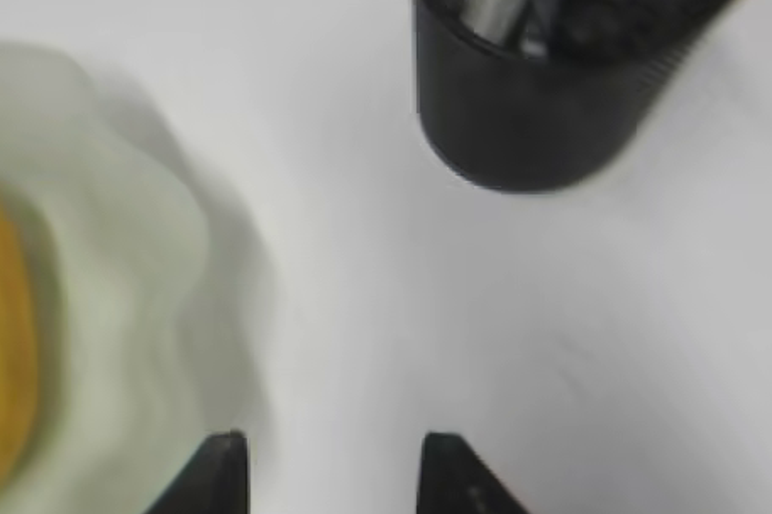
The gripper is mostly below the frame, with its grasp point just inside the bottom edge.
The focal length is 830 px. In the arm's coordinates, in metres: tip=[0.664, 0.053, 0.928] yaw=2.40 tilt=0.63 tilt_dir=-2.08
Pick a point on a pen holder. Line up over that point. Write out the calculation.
Pen holder: pixel (517, 124)
Going straight down, the gripper lands at: (397, 483)
Offset right in the image ~ 0.037 m
Offset up in the image ~ 0.090 m
Image right, in the arm's axes = (cos(yaw), sin(yaw)) = (cos(2.40), sin(2.40)) = (-0.737, 0.675)
Image up, in the arm's axes = (-sin(yaw), cos(yaw)) = (-0.675, -0.737)
Move = offset right * image right + offset up * image up = 0.037 * (-0.737, 0.675) + 0.090 * (-0.675, -0.737) = (-0.088, -0.041) m
Goal = tip + move = (0.664, 0.053) + (-0.088, -0.041) = (0.576, 0.012) m
Length of the move = sqrt((-0.088)**2 + (-0.041)**2) = 0.097 m
Lined up before moving (within 0.02 m)? 0.097 >= 0.02, so no
